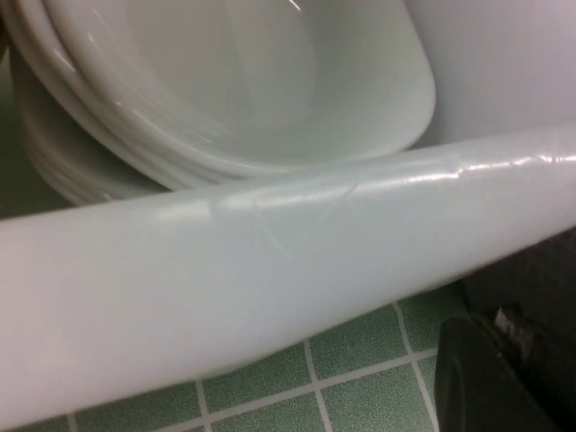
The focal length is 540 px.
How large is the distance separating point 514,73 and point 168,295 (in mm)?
152

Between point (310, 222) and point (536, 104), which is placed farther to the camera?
point (536, 104)

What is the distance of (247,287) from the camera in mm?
92

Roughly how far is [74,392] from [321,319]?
1.69 inches

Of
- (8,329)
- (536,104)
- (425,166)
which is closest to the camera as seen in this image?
(8,329)

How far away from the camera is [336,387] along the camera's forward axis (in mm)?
237

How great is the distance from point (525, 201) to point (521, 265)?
0.173m

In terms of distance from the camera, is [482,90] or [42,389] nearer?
[42,389]

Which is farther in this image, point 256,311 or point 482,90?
point 482,90

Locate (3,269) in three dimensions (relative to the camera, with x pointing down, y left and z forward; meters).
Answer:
(0.008, 0.042, 0.081)

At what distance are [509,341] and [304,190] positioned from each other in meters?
0.049

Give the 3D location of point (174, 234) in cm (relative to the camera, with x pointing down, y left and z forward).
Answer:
(0.3, 1.9, 9.0)

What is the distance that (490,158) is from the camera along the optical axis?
0.392ft

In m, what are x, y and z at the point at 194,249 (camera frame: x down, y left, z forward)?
(0.006, 0.016, 0.091)

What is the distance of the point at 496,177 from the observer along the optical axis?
0.117 m

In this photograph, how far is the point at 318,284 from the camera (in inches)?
3.82

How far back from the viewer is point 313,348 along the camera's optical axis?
0.790ft

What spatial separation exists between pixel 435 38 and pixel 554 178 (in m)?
0.108

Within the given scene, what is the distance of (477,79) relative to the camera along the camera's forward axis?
0.201 metres

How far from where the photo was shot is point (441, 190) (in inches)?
4.37

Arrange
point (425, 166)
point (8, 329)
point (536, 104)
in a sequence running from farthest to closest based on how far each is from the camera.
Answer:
point (536, 104), point (425, 166), point (8, 329)

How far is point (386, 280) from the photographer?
0.104 m
